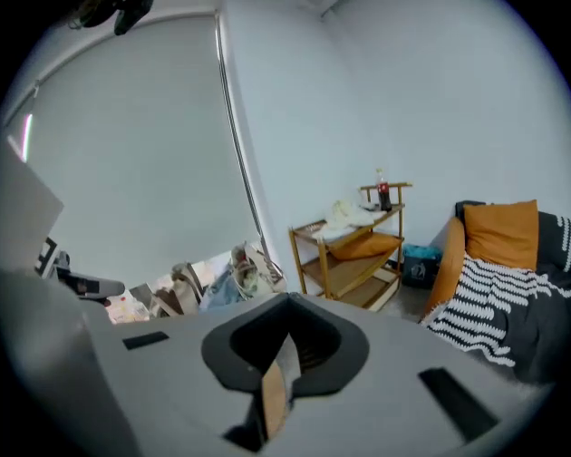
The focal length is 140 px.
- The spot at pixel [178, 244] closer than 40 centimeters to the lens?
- no
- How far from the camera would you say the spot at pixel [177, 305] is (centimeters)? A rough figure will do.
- 50 centimeters
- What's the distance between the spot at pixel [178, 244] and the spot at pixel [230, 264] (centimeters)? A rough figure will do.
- 31 centimeters
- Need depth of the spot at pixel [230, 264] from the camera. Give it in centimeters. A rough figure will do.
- 68 centimeters
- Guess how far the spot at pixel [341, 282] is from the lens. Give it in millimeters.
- 599 millimeters
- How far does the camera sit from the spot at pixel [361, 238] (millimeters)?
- 759 millimeters
